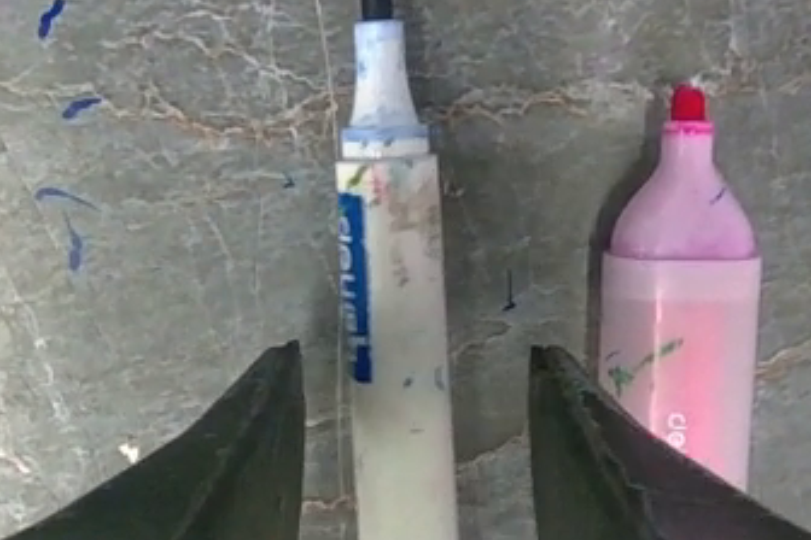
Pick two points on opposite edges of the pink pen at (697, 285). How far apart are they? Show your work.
Actual span ≈ 2.3 cm
Endpoints: (601, 282), (758, 288)
Span in pixels = sqrt((758 - 601)^2 + (288 - 282)^2) = 157 px
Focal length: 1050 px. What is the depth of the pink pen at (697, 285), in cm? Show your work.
Distance = focal length * actual span / span in pixels = 1050 * 2.3 / 157 = 15.4 cm
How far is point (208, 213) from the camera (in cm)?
15.7
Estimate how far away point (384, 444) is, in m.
0.146
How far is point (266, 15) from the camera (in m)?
0.154
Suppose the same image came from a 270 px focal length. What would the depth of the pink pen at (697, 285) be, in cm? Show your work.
Distance = focal length * actual span / span in pixels = 270 * 2.3 / 157 = 4.0 cm
